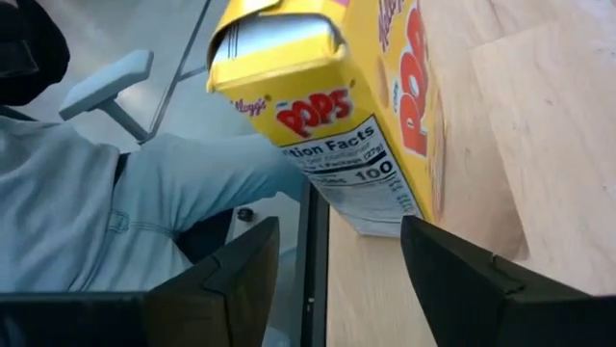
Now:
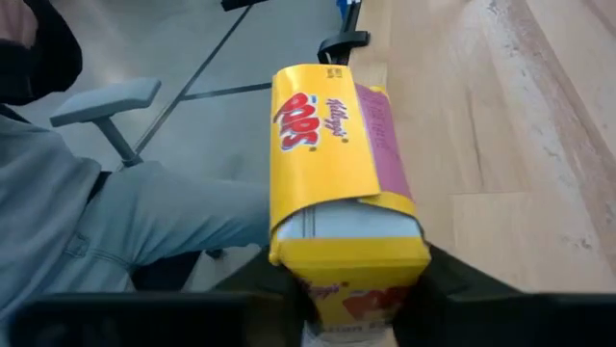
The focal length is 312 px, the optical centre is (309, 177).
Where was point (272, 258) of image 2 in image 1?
on the gripper
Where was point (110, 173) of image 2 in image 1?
[129, 154]
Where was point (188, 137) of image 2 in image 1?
[194, 115]
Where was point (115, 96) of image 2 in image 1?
[112, 76]
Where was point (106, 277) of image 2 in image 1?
[152, 246]
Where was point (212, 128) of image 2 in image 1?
[215, 101]
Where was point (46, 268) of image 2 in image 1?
[96, 245]
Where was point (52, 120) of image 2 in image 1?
[61, 114]
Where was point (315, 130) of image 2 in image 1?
out of view
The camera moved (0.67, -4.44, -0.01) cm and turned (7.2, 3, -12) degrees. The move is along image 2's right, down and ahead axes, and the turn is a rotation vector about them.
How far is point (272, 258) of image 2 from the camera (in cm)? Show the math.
In image 1: it moves with the camera, so can't triangulate
Depth by eye ≈ 7.1 cm
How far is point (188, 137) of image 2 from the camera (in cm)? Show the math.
In image 1: (194, 115)
Lens distortion: small
With the camera's turn undone = (194, 115) rotated by (-7.2, -3, 12) degrees = (189, 130)
Shift in y = 130 - 137 = -7 px, too small to triangulate
Depth by eye ≈ 189.4 cm
